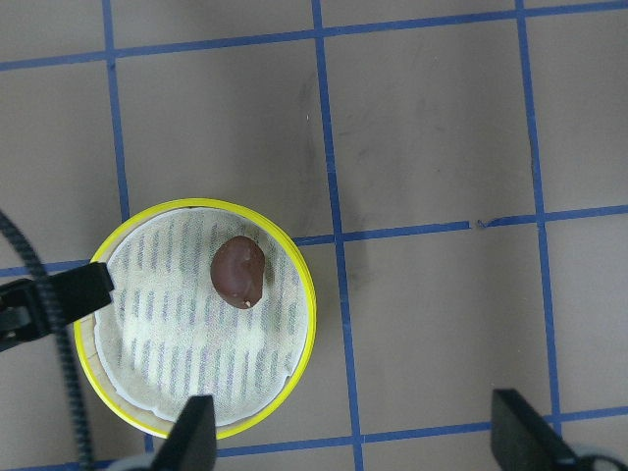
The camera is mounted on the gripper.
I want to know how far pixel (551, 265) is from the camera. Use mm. It's roughly 534 millimetres from the lens.
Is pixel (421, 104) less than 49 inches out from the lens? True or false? true
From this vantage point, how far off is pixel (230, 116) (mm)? 528 millimetres.
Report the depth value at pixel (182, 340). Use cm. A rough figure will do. Its depth is about 45 centimetres.
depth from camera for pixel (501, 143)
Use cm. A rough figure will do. 53 centimetres or so.
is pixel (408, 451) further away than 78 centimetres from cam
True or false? false
